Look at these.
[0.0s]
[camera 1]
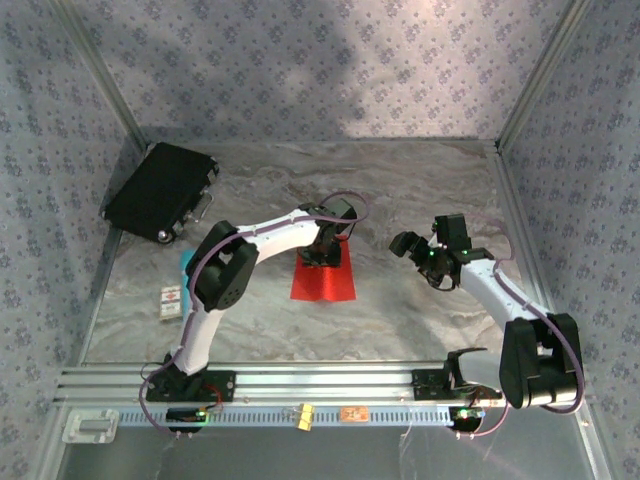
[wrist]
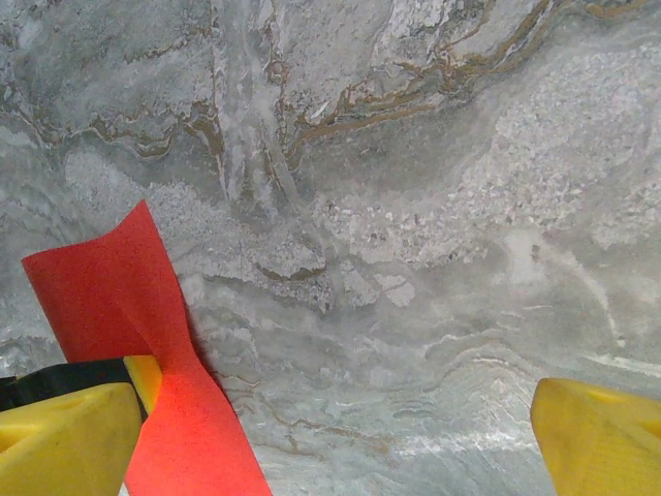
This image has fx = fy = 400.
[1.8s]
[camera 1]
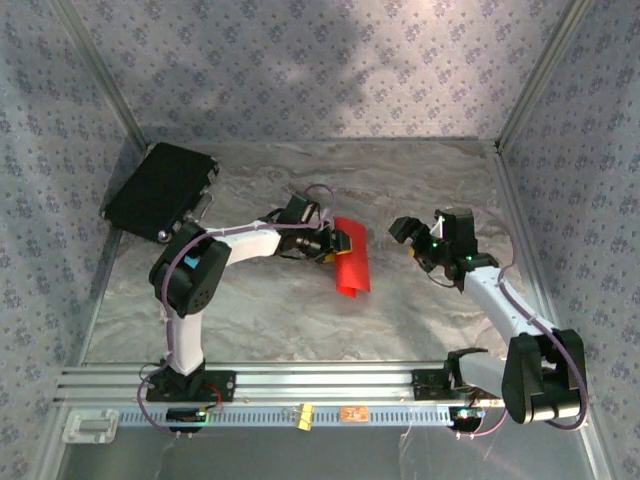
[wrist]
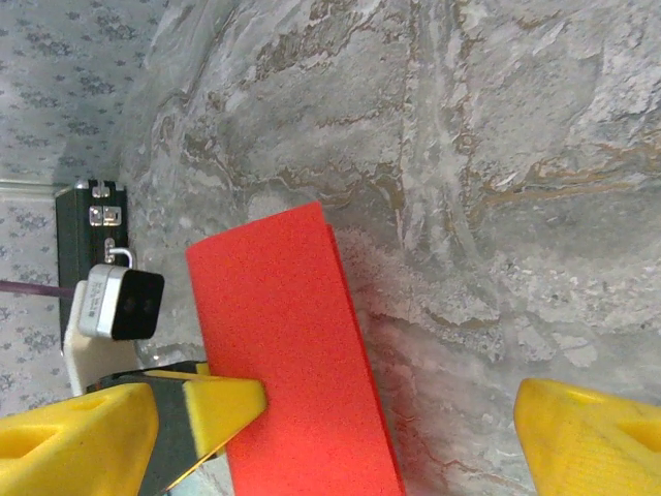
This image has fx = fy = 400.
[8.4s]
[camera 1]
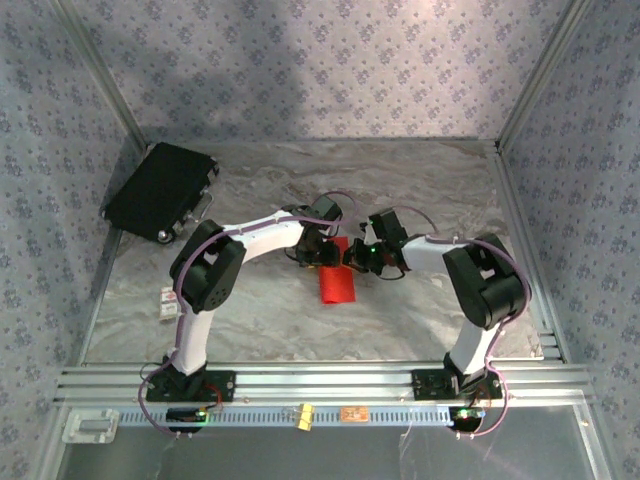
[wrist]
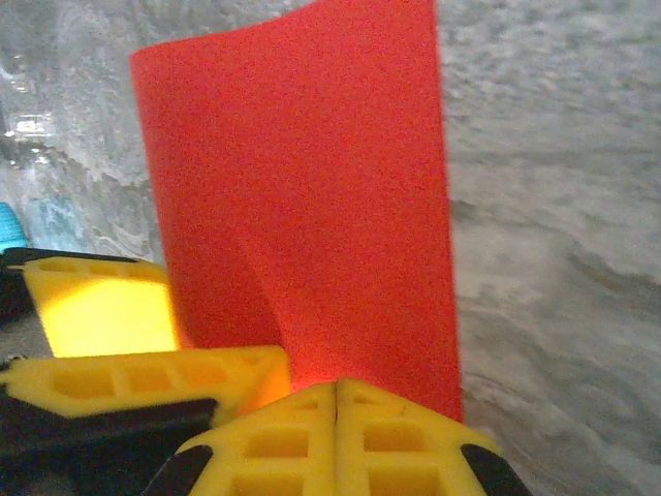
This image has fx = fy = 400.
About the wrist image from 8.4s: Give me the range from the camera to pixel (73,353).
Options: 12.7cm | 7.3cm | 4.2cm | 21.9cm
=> 12.7cm
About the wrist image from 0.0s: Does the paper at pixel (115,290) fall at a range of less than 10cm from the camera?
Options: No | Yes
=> No
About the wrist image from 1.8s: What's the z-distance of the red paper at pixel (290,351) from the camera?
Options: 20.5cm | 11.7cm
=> 20.5cm
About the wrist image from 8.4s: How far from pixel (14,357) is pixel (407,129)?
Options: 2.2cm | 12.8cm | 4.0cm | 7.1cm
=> 12.8cm
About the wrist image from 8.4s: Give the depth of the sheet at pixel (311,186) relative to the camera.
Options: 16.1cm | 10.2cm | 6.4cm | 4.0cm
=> 10.2cm
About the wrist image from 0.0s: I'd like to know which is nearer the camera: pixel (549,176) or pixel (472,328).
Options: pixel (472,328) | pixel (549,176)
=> pixel (549,176)
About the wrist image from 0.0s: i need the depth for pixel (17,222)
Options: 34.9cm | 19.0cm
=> 34.9cm
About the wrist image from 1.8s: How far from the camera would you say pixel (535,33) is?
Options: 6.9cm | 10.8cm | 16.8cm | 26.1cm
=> 16.8cm
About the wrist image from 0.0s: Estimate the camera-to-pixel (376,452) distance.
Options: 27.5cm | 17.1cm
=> 17.1cm
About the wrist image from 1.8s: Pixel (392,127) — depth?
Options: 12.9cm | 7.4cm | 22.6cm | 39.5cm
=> 22.6cm
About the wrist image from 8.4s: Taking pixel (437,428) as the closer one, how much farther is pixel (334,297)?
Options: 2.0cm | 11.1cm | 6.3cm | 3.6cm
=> 3.6cm
